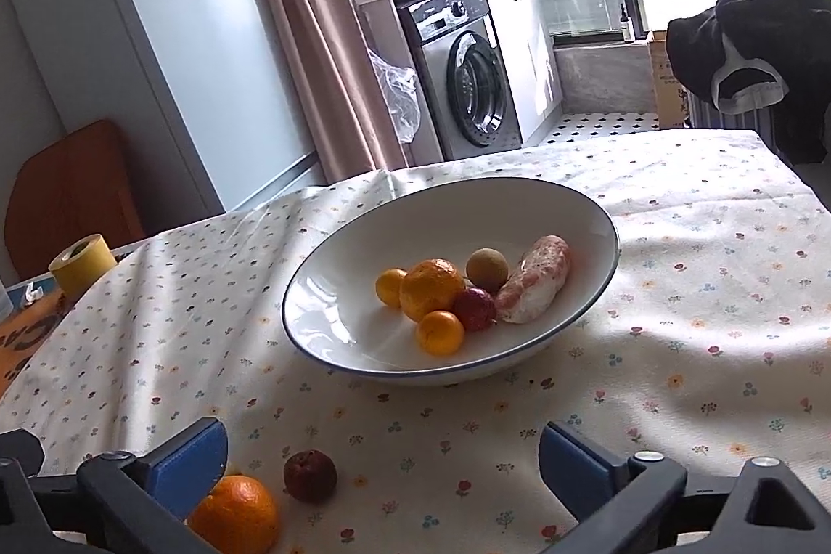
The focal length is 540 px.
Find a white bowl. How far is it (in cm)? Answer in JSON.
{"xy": [358, 351], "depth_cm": 32.0}
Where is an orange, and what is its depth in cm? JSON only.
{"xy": [235, 518], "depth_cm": 21.6}
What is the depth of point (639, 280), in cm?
30.4
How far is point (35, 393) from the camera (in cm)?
41.9
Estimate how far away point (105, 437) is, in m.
0.333
